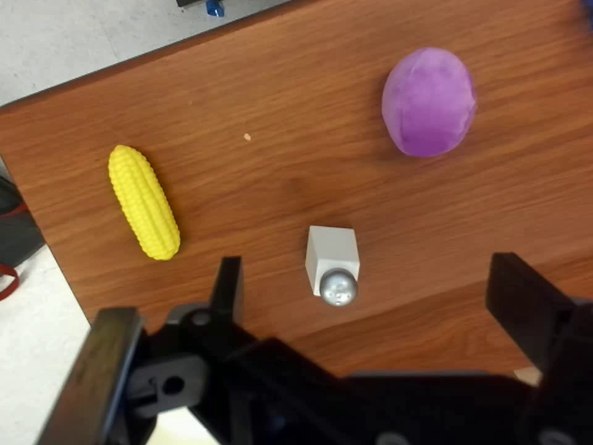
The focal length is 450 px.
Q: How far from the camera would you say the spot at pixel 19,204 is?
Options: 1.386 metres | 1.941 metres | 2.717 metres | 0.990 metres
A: 0.990 metres
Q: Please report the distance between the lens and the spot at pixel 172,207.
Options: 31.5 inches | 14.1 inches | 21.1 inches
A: 14.1 inches
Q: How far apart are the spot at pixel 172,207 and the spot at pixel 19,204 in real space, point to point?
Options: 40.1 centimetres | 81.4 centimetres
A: 81.4 centimetres
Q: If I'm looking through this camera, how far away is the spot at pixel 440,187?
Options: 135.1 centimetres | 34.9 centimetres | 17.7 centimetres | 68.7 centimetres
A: 34.9 centimetres
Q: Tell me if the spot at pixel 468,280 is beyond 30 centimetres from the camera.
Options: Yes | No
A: Yes
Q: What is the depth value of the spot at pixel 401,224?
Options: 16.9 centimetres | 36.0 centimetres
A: 36.0 centimetres
